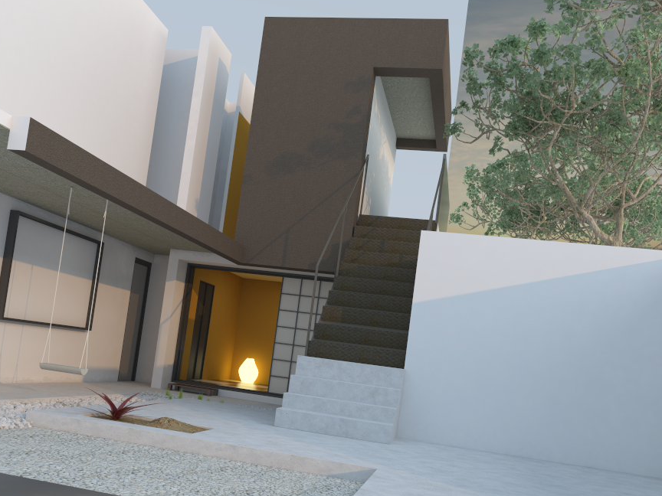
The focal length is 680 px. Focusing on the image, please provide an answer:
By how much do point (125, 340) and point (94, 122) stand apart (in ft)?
11.4

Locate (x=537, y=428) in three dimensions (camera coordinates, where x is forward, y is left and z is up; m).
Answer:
(6.81, -2.11, -1.84)

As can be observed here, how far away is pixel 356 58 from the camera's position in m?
10.2

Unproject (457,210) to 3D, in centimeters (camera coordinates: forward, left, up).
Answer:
(1627, -298, 87)

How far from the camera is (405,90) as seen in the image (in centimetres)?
1129

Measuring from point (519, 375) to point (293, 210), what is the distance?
4.36 meters

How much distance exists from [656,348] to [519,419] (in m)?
1.50

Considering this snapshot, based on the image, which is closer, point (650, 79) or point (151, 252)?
point (650, 79)

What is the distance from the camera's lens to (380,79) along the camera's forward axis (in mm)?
10909

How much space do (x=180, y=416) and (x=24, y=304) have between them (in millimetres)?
3049

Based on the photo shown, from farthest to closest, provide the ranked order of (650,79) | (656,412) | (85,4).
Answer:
(85,4) > (650,79) > (656,412)

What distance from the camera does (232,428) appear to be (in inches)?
234

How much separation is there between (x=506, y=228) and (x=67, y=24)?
33.9 ft

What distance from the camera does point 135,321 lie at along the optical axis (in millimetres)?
11085

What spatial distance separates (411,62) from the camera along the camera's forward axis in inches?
396

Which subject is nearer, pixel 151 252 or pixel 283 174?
pixel 283 174

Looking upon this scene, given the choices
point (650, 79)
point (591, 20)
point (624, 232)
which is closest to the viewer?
point (650, 79)

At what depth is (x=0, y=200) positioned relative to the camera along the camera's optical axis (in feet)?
25.2

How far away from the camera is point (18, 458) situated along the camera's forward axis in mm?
3945

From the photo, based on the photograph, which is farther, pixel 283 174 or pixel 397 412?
pixel 283 174

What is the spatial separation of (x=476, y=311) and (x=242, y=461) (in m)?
3.28

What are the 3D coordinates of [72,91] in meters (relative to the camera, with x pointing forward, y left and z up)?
(8.93, 3.36, 2.02)

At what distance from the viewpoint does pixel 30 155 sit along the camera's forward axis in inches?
205
